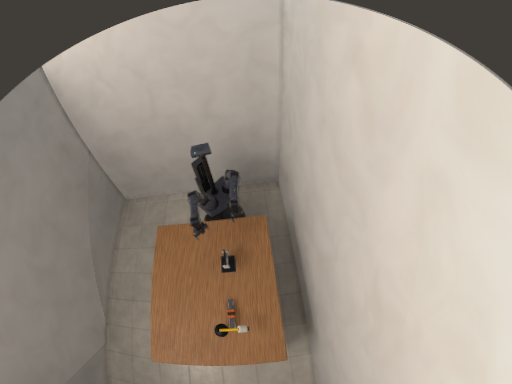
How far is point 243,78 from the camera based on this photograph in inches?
79.00

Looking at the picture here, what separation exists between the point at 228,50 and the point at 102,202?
272.2 cm

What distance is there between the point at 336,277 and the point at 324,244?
274mm

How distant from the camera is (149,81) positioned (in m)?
1.85

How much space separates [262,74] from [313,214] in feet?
4.87

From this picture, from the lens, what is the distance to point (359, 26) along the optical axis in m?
0.57

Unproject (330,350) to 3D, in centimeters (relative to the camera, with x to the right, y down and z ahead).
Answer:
(58.8, 125.1, 129.9)

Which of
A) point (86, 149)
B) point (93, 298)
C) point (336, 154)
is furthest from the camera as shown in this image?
point (86, 149)

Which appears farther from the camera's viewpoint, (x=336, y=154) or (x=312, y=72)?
(x=312, y=72)

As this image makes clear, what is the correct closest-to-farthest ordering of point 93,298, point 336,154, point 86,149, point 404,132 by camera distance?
point 404,132 → point 336,154 → point 93,298 → point 86,149

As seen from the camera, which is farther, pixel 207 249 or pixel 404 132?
pixel 207 249

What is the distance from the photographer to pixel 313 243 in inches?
67.73

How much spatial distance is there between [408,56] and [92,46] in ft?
8.25

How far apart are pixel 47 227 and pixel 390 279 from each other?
2.90 metres

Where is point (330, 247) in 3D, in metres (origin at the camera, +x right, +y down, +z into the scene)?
(0.485, 0.361, 1.307)

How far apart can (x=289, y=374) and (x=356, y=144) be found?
2462 millimetres

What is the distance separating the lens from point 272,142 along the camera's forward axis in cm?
277.1

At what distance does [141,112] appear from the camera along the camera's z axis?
212.8 centimetres

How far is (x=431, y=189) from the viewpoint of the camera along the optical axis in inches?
17.14

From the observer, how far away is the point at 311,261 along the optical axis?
182.9cm

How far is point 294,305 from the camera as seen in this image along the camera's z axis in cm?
230.2

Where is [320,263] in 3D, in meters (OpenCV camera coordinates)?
(0.501, 0.555, 1.552)

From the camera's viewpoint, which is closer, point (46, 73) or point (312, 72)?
point (312, 72)
